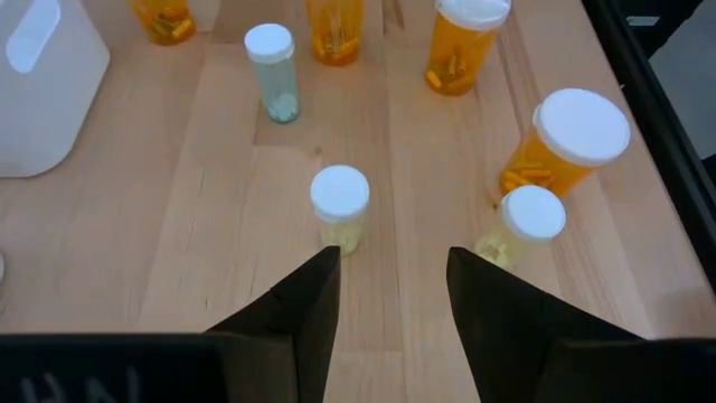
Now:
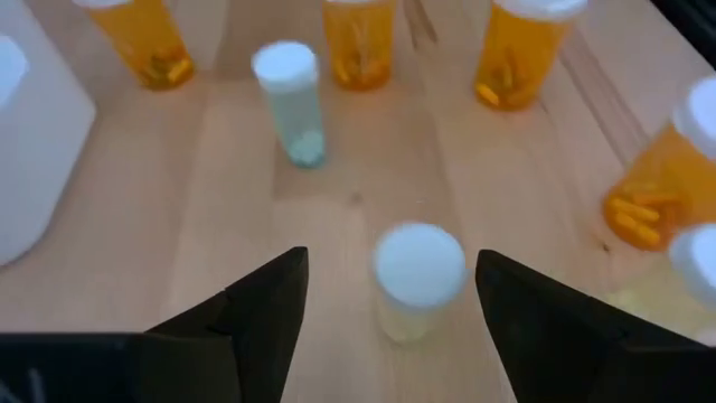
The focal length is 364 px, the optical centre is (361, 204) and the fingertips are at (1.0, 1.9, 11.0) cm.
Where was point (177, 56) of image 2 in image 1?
[181, 16]
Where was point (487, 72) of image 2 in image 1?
[436, 62]
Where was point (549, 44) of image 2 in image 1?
[480, 46]
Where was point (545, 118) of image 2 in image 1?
[475, 103]
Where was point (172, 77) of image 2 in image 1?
[176, 34]
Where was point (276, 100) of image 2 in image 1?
[260, 68]
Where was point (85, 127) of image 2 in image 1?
[101, 70]
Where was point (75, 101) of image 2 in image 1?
[95, 48]
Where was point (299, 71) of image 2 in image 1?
[279, 48]
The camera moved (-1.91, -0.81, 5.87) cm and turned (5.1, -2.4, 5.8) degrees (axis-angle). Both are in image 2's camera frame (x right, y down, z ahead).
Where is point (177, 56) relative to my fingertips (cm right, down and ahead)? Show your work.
In image 1: (181, 16)
Lens distortion: small
Corrected for the turn = (181, 16) rotated by (-5.1, 2.4, -5.8) degrees = (191, 75)
Shift in y = 75 − 56 = 19 px
Pixels from centre = 75 − 204 = -129 px
Depth = (focal length × move down − pixels from centre × move ahead) ÷ shift = (364 × (-0.81) − (-129) × 5.87) ÷ 19 = (-294.84 − (-757.23)) ÷ 19 = 462.39 ÷ 19 = 24.3 cm
Right of the camera ≈ -12.4 cm
Down from the camera ≈ -10.0 cm
Offset = (right, down, depth) − fingertips = (-12.4, -10.0, 24.3) − (1.0, 1.9, 11.0) = (-13.4, -11.9, 13.3) cm
Between the fingers? no
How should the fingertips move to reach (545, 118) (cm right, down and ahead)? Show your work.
In image 1: (475, 103)
Lens distortion: small
Corrected for the turn = (475, 103) rotated by (-5.1, 2.4, -5.8) degrees = (480, 124)
Shift in x = 480 − 545 = -65 px
Pixels from centre = 480 − 361 = 119 px
Depth = (focal length × move right − pixels from centre × move ahead) ÷ shift = (364 × (-1.91) − 119 × 5.87) ÷ (-65) = (-695.24 − 698.53) ÷ (-65) = -1393.77 ÷ (-65) = 21.4 cm
Right of the camera ≈ 10.9 cm
Down from the camera ≈ -5.2 cm
Offset = (right, down, depth) − fingertips = (10.9, -5.2, 21.4) − (1.0, 1.9, 11.0) = (9.9, -7.1, 10.4) cm
Between the fingers? no
